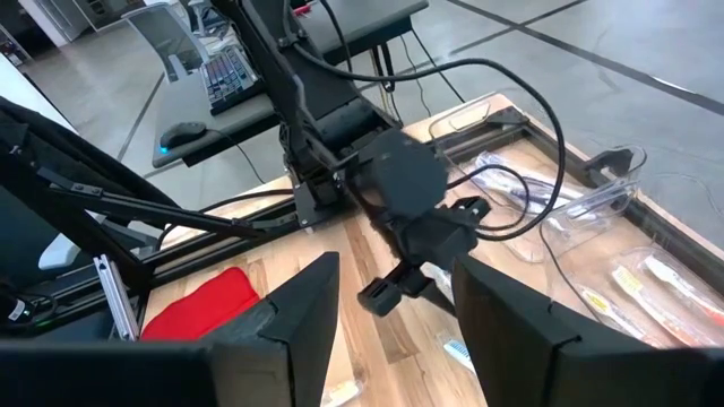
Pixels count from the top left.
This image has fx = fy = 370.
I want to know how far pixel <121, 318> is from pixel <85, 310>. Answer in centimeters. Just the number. 14.7
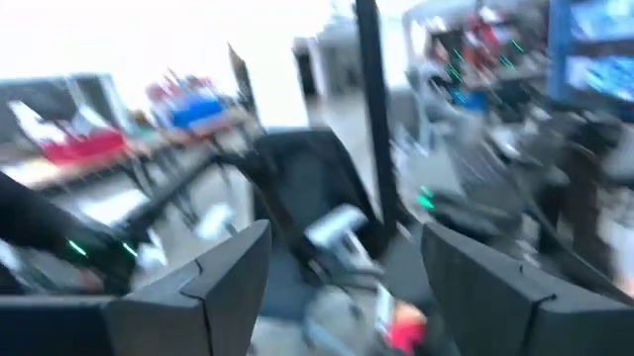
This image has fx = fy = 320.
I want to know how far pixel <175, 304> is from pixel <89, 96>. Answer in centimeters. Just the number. 419.4
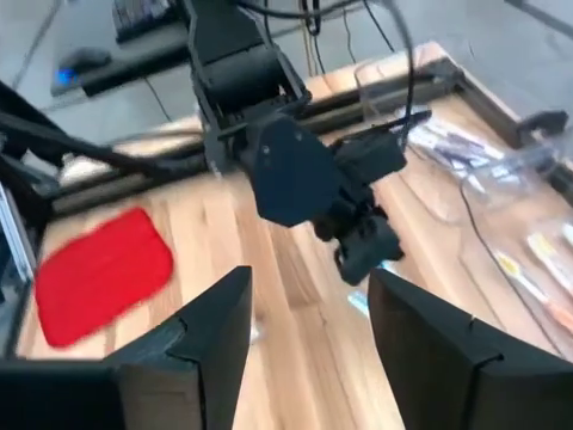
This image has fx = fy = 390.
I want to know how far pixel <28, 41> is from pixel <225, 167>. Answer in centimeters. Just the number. 381.7
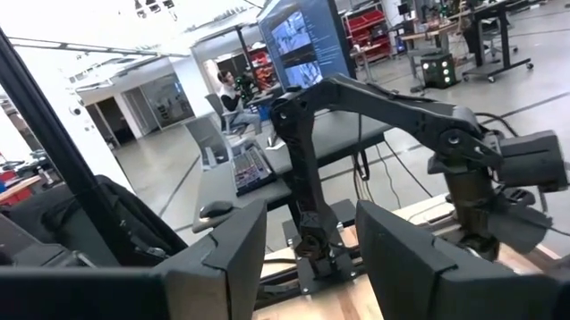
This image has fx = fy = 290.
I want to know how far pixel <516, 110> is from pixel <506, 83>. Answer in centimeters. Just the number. 104.5
